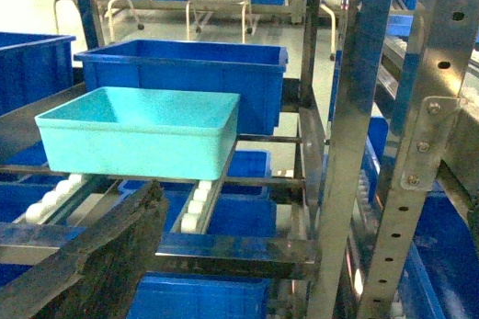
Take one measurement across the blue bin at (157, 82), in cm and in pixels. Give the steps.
Actual size: about 45.7 cm
Edges: (85, 77), (281, 91)
Apparent size = sqrt((281 - 85)^2 + (91 - 77)^2) = 196 px
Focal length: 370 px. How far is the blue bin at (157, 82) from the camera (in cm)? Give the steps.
Depth = focal length * actual size / apparent size = 370 * 45.7 / 196 = 86.3 cm
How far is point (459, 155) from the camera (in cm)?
39.3
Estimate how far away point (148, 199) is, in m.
0.09
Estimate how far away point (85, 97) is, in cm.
78.2
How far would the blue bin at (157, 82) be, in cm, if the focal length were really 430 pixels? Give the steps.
Depth = focal length * actual size / apparent size = 430 * 45.7 / 196 = 100.3 cm
